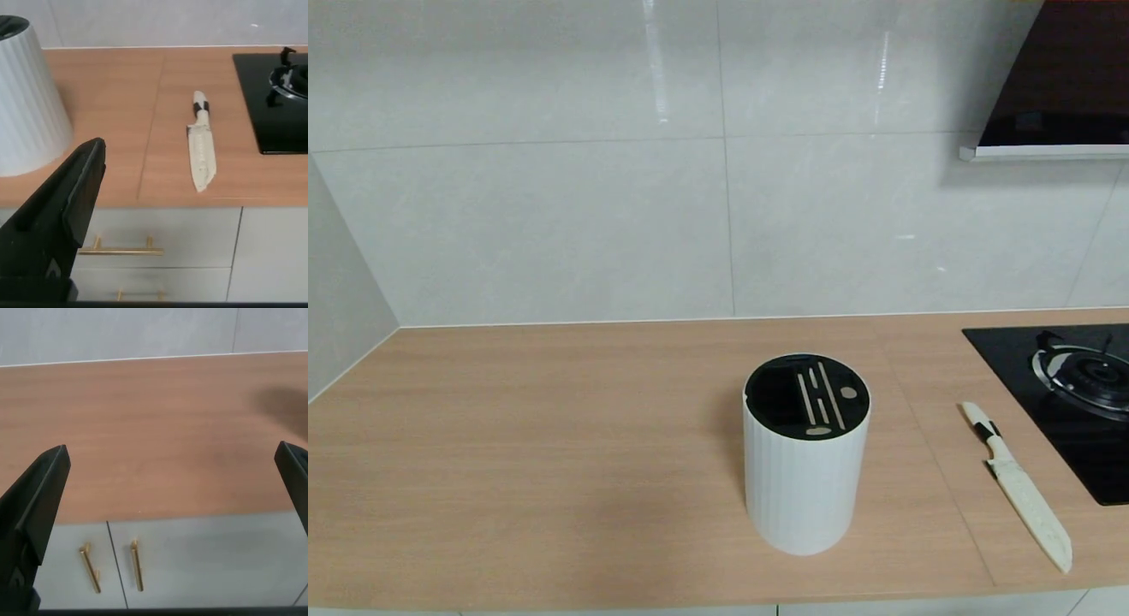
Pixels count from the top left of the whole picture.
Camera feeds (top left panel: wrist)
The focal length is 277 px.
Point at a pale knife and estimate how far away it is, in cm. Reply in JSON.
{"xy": [200, 146], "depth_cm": 45.9}
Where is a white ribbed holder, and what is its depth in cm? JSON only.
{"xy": [1, 94], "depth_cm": 35.0}
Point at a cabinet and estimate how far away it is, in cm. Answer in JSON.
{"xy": [305, 248], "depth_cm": 52.7}
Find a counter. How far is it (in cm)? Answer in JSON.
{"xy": [116, 128], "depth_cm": 52.3}
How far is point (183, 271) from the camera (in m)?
0.590
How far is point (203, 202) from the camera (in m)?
0.396
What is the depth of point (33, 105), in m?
0.391
